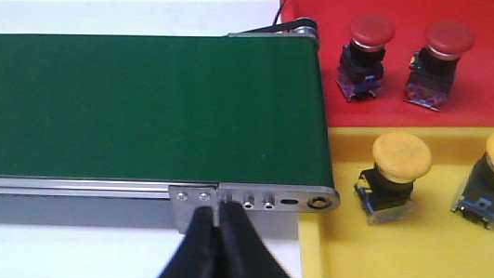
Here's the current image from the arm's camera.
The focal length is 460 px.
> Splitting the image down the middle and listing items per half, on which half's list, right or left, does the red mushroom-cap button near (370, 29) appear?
Right
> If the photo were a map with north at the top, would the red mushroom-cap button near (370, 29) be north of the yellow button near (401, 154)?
Yes
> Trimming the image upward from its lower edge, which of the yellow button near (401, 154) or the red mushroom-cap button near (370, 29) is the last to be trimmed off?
The red mushroom-cap button
